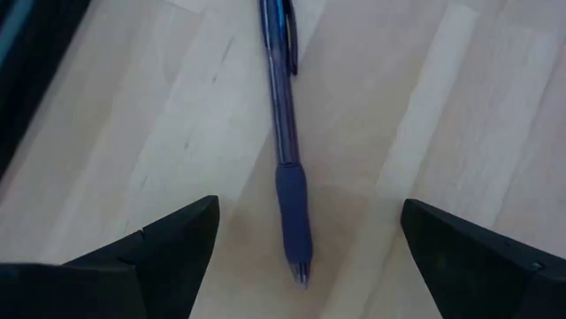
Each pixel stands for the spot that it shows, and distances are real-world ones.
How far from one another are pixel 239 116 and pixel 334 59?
45 millimetres

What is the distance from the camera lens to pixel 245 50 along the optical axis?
0.118 metres

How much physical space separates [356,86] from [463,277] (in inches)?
2.92

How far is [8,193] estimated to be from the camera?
118mm

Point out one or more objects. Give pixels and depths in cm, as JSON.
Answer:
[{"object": "pen", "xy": [285, 141], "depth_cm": 10.8}]

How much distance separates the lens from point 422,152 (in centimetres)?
10.9

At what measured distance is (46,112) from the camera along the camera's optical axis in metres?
0.121

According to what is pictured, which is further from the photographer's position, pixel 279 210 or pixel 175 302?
pixel 279 210

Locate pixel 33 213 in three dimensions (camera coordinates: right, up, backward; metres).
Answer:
(-0.104, -0.021, -0.117)

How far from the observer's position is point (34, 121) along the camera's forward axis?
0.396 feet

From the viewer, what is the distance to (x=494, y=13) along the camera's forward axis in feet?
0.369

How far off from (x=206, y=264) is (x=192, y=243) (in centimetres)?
1.5

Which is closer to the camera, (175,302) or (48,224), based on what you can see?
(175,302)

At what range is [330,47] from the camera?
116 millimetres

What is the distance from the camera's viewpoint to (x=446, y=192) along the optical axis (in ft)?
0.350

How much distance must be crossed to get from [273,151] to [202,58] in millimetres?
49

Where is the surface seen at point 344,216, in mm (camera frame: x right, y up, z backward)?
(22, -20, -108)
